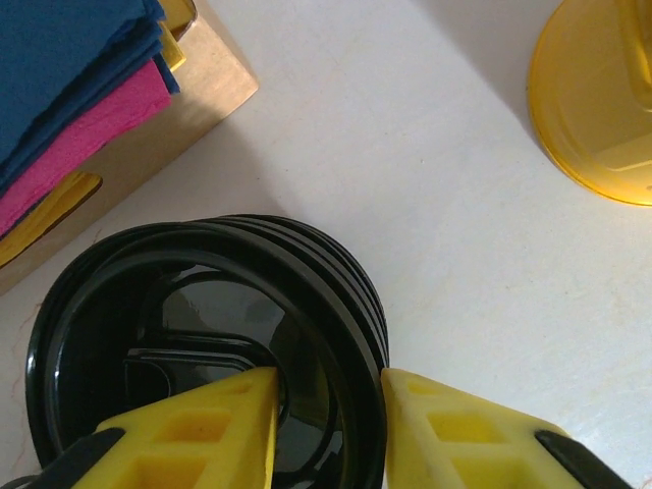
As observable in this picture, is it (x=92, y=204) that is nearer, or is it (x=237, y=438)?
(x=237, y=438)

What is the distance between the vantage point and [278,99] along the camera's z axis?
0.164m

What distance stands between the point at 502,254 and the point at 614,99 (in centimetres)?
6.6

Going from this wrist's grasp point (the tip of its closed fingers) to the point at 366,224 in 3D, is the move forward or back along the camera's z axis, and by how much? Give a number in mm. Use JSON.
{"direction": "forward", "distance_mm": 67}

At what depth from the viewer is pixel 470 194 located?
0.510 feet

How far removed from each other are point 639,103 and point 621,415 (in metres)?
0.123

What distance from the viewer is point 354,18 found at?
159 mm

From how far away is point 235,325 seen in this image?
0.323 ft

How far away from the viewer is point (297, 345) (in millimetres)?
95

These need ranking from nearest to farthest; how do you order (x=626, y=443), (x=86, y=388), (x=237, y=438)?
(x=237, y=438), (x=86, y=388), (x=626, y=443)

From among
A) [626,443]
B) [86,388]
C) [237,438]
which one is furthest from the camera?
[626,443]

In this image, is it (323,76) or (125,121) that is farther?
(323,76)

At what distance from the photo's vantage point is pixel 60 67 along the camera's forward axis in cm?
9.8

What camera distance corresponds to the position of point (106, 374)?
9.9 centimetres

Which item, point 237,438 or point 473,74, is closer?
point 237,438

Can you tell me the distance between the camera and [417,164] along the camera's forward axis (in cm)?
15.8

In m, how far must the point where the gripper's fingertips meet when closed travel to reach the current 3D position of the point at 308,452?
0.019

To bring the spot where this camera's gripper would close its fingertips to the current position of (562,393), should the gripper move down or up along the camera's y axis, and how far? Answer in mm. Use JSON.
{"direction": "down", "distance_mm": 24}

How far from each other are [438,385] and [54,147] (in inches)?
4.41

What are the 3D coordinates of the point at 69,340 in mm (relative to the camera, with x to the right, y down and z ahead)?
(-58, 22, 90)

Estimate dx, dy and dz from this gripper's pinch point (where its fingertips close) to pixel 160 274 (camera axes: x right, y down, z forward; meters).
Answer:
(-0.041, -0.026, 0.004)

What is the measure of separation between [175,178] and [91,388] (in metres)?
0.097

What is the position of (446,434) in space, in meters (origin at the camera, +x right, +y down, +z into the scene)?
(0.022, 0.034, 0.072)

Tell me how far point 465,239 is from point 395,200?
0.031 metres

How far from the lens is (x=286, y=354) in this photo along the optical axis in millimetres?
96

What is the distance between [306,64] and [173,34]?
0.214 ft

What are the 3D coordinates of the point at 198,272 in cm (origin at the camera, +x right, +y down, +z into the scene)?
(-3.1, 0.7, 9.8)
